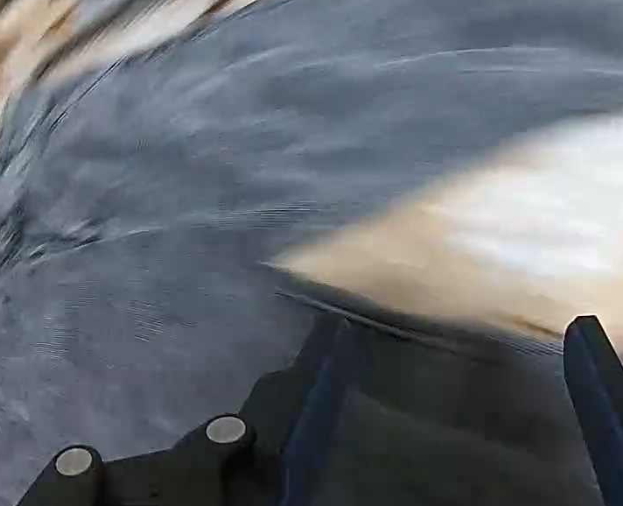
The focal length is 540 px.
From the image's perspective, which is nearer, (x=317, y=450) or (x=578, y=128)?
(x=317, y=450)

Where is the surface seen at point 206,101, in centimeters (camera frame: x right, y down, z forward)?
(-6.9, -9.3, 32.7)

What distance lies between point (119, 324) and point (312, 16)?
8.77 inches

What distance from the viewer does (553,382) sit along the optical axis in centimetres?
18.4

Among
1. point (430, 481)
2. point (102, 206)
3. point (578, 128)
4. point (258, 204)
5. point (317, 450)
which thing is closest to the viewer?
point (317, 450)

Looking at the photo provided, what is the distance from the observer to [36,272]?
0.321 m

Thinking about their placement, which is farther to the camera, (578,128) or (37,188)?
(37,188)

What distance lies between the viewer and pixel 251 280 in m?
0.262

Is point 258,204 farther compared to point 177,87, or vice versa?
point 177,87

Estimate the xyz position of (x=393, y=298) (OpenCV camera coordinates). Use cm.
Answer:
(3.5, 1.9, 22.9)

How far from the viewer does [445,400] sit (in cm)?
19.9

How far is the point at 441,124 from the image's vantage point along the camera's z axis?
0.261 meters

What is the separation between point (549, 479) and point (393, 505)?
5.9cm

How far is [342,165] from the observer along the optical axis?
0.275 meters

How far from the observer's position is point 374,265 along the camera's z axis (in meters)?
0.241

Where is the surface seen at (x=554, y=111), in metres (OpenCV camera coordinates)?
(0.117, -0.069, 0.236)

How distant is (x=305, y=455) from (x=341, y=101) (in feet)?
0.773

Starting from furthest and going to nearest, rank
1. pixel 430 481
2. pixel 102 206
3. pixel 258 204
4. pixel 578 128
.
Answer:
1. pixel 102 206
2. pixel 258 204
3. pixel 578 128
4. pixel 430 481

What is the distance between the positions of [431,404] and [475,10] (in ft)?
0.701

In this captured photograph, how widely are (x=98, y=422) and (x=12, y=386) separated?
0.285 feet

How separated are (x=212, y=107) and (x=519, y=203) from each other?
194mm

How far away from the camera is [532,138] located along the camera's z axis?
235 millimetres

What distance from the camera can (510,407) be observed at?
187mm
